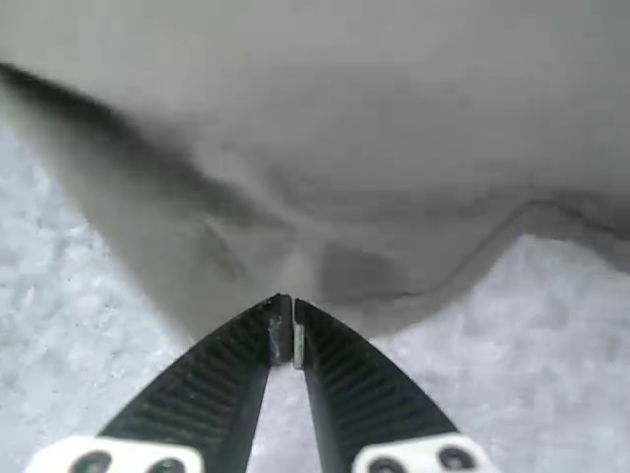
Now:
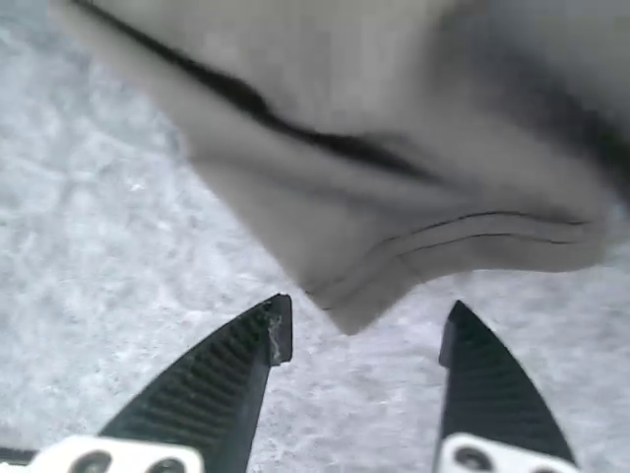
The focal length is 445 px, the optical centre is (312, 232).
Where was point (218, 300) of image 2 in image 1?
hidden
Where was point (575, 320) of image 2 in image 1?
[585, 340]
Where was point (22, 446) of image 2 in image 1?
out of view
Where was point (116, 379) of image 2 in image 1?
hidden
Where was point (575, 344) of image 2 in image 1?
[589, 363]
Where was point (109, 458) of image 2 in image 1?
on the gripper
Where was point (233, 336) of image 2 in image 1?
on the gripper
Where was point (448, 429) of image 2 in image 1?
on the gripper
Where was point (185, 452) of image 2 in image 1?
on the gripper
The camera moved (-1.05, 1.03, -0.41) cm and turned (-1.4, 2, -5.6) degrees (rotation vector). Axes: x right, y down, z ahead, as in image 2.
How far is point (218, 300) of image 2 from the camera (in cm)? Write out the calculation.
Match in image 1: hidden, so can't triangulate
Estimated depth ≈ 17.4 cm
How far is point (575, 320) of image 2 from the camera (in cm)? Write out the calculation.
Match in image 1: (585, 340)
Lens distortion: small
With the camera's turn undone = (585, 340) rotated by (1.4, -2, 5.6) degrees = (552, 351)
Shift in y = 351 - 320 = 31 px
Pixels from centre = 351 - 232 = 119 px
Depth = (focal length · move down - pixels from centre · move ahead) / shift = (445 · 1.03 - 119 · (-0.41)) / 31 = (458.35 - (-48.79)) / 31 = 507.14 / 31 = 16.4 cm
